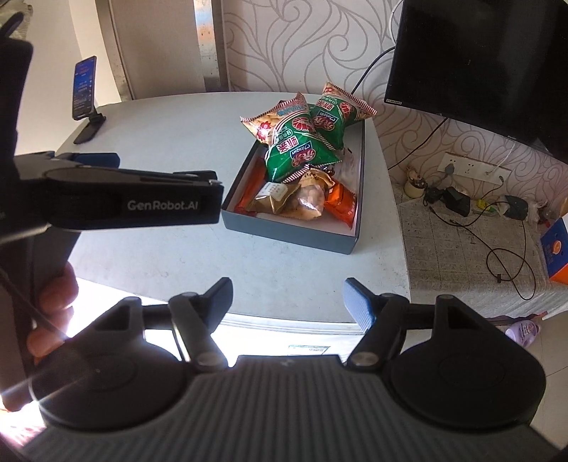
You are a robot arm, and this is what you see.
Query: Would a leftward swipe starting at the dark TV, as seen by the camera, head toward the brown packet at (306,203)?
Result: Yes.
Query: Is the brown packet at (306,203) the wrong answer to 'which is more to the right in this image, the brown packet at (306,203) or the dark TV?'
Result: Yes.
